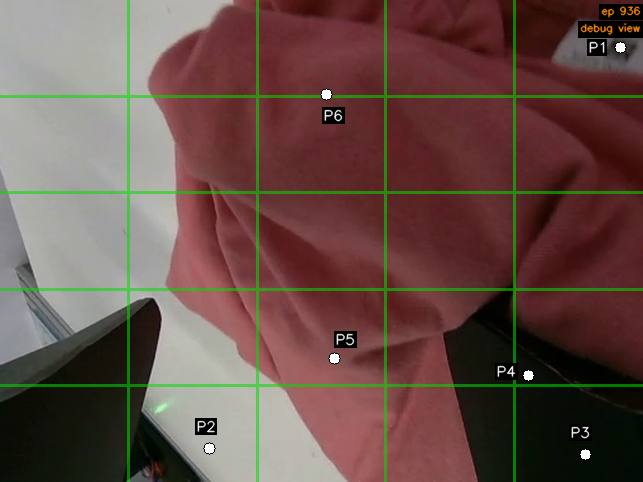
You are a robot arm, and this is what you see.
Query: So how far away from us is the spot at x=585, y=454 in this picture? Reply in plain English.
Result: In camera coordinates, the spot at x=585, y=454 has a depth of 7.6cm.
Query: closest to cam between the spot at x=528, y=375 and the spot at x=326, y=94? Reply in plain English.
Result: Of the spot at x=528, y=375 and the spot at x=326, y=94, the lower depth value goes to the spot at x=528, y=375.
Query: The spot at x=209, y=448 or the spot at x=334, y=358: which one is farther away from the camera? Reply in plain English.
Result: Comparing the spot at x=209, y=448 with the spot at x=334, y=358, the object at greater depth is the spot at x=209, y=448.
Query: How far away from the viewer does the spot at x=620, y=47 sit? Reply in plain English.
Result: The spot at x=620, y=47 sits 11.9cm from the camera.
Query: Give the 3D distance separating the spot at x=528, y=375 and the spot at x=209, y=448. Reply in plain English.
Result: A straight line from the spot at x=528, y=375 to the spot at x=209, y=448 would be 41.9cm long.
